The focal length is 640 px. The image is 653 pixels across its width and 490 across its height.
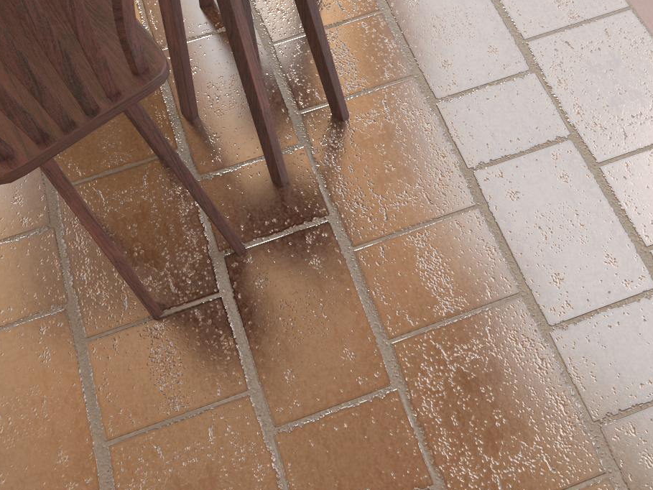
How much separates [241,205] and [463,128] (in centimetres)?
76

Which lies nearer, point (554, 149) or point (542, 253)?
point (542, 253)

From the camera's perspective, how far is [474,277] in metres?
1.86

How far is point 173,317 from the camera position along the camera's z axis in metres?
1.86

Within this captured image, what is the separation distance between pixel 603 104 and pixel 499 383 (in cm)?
99

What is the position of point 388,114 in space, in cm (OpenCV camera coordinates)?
(20, -43, 209)

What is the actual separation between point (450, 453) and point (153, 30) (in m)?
1.72

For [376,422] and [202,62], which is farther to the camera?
[202,62]

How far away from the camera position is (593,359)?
1759 millimetres

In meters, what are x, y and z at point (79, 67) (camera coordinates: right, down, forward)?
(-0.45, -0.32, 1.16)

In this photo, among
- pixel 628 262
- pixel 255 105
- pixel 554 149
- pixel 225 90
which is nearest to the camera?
pixel 255 105

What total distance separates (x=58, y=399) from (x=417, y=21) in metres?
1.67

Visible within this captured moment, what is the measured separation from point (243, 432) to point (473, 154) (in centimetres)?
109

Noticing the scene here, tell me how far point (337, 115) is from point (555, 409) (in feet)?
3.62

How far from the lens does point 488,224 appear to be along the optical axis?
6.31 ft

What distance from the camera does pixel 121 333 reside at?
6.08ft

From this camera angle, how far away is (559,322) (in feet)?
5.91

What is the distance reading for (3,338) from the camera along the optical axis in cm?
187

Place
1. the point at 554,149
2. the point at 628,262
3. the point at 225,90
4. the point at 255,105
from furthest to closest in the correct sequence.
1. the point at 225,90
2. the point at 554,149
3. the point at 628,262
4. the point at 255,105

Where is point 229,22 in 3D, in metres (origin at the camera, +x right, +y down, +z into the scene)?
(-0.22, -0.51, 1.46)

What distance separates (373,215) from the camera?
6.41ft

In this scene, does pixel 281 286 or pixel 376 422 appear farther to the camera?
pixel 281 286

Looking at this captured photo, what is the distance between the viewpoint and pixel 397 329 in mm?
1818
